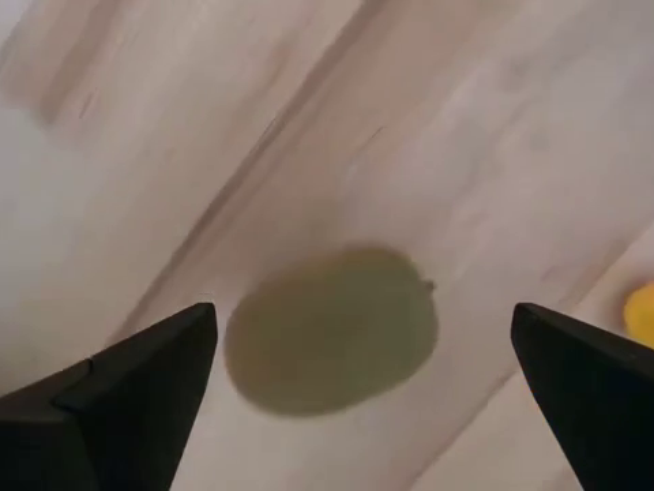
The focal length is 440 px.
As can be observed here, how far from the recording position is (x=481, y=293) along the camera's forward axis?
176mm

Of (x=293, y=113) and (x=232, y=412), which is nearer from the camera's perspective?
(x=293, y=113)

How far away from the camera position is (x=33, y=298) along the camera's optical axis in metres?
0.17

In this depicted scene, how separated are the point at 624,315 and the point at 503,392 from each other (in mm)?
56

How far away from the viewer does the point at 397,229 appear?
0.17 meters

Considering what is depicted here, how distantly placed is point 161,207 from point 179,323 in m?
0.09

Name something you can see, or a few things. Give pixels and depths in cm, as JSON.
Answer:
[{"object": "smooth olive oval fruit", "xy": [331, 329], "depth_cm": 17.7}]

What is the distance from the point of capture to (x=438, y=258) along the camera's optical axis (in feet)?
0.57

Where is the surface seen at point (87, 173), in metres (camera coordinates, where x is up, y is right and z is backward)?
(0.027, -0.090, -0.166)

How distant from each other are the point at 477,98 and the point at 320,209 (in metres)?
0.07

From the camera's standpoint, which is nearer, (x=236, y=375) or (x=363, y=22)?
(x=363, y=22)

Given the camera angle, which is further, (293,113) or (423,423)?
(423,423)

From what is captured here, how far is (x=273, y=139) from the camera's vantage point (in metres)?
0.16

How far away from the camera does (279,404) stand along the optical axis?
0.600 ft

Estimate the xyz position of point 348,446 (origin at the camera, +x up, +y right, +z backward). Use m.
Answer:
(-0.086, 0.009, -0.187)

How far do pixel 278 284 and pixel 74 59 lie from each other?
111 millimetres

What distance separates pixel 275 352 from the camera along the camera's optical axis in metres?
0.18

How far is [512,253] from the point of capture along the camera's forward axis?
173mm
